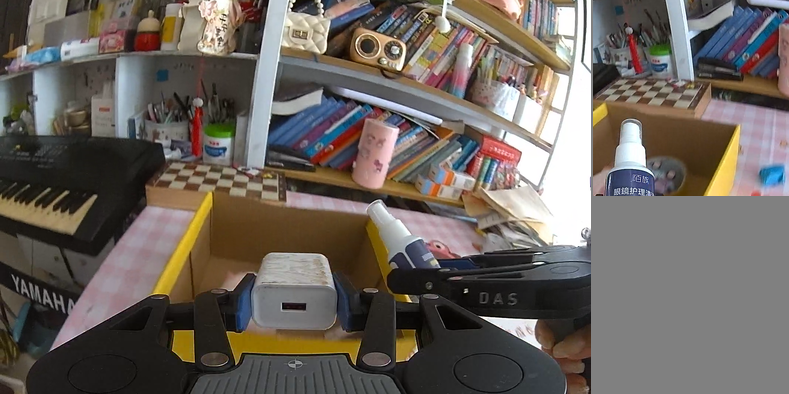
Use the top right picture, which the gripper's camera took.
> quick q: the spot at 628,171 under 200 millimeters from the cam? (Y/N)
Y
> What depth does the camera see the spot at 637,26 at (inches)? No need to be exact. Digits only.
35
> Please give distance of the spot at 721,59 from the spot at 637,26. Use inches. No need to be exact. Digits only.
16
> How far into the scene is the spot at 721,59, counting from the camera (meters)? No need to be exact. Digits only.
0.66
